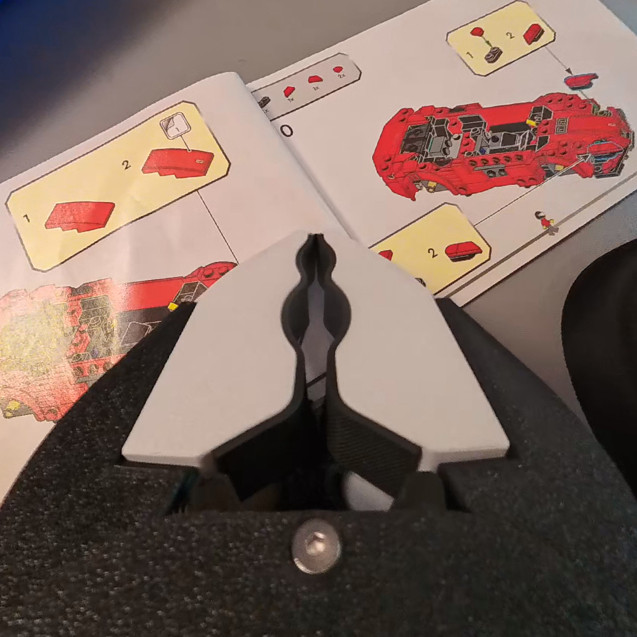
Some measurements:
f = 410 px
- Please tell me the depth of point column 511, row 340 as seen from the camera. (Unit: cm) Round it. Tell me briefly.
- Seen from the camera, point column 511, row 340 lies at a depth of 15 cm.
- am i right that point column 106, row 294 is further from camera than point column 418, row 495
- yes
- How far from the camera would you say point column 62, row 112 is, in cm? Round it. Tell me briefly.
- Point column 62, row 112 has a depth from the camera of 16 cm.
- Compute the depth of point column 546, row 158 in camera coordinates. (Unit: cm) Round it. Tell me briefly.
- Point column 546, row 158 lies at roughly 16 cm from the camera.
